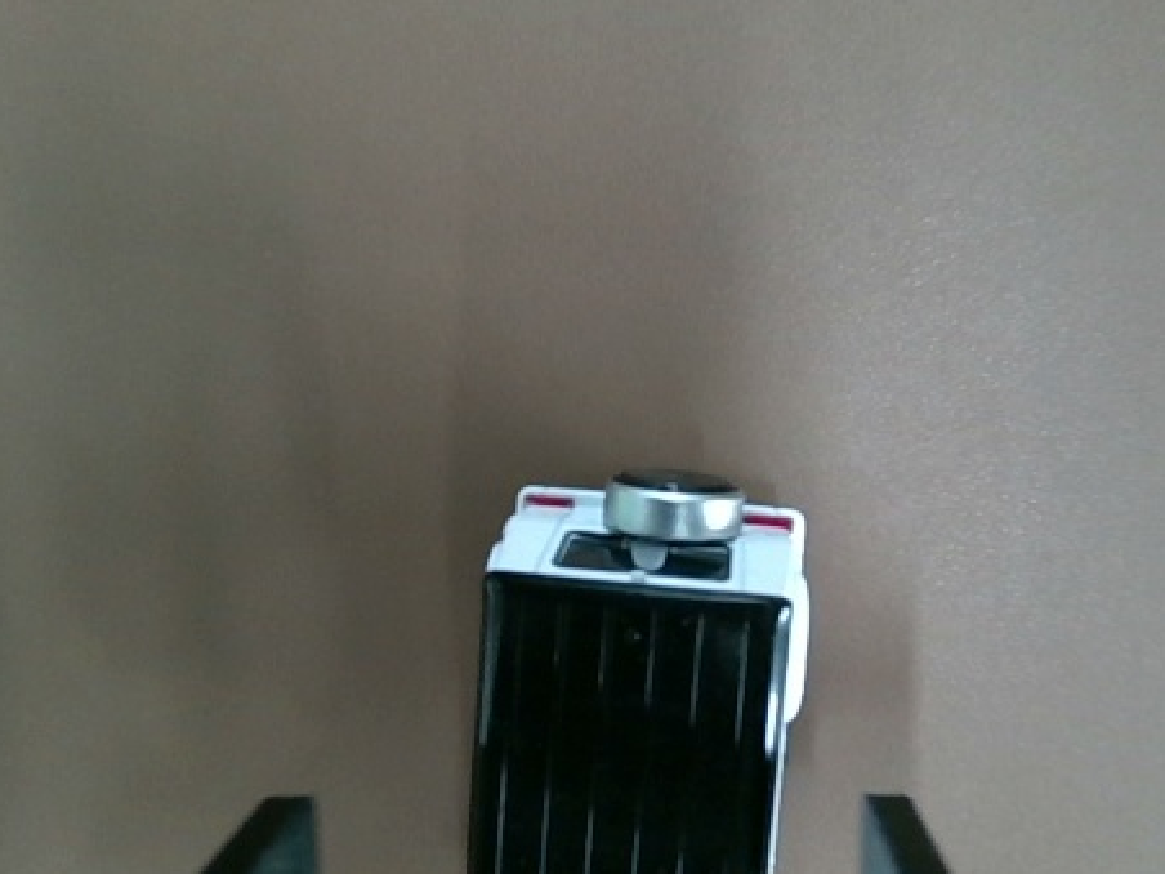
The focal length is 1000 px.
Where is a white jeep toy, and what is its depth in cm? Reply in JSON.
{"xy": [630, 810], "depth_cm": 13.4}
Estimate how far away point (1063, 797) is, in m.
0.181
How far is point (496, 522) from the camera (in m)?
0.181
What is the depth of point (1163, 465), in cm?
17.3
